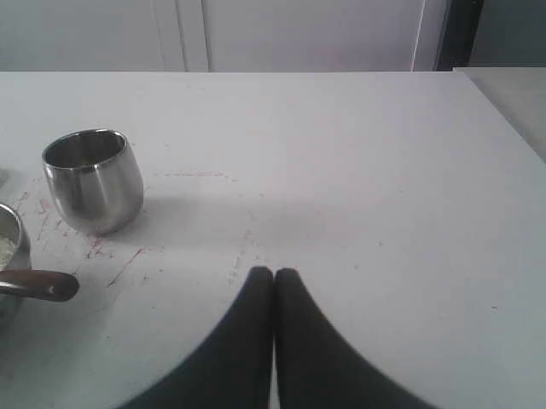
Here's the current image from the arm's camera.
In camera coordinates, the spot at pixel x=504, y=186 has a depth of 0.451 meters.
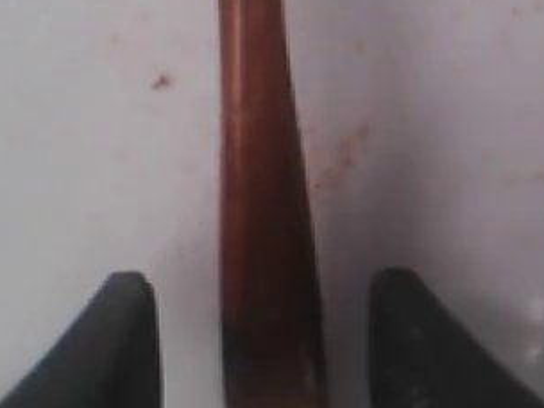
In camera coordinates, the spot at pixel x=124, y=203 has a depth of 0.129 meters.
